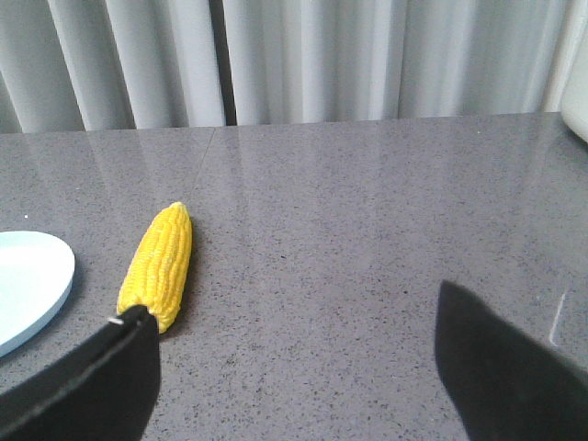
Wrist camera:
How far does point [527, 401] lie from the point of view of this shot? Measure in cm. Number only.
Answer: 8
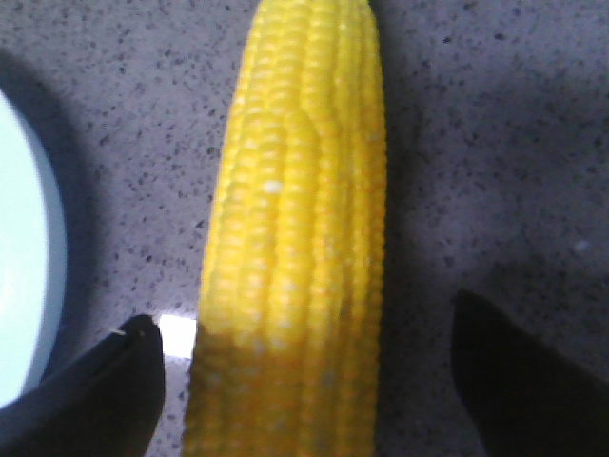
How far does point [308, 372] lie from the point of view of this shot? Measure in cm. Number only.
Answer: 10
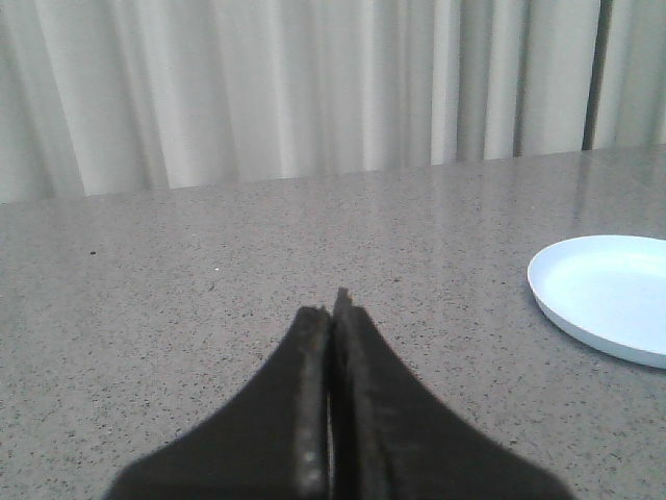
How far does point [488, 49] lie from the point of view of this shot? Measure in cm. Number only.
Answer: 76
